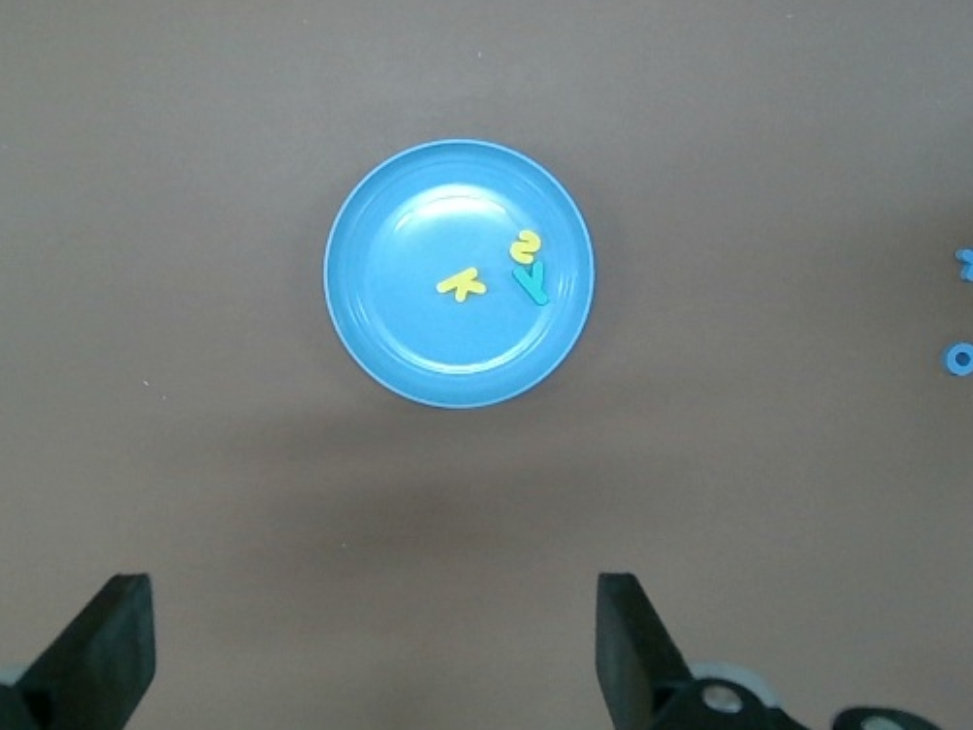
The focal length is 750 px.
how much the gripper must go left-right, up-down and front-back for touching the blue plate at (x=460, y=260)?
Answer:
36 mm right, 62 mm up and 407 mm forward, gripper frame.
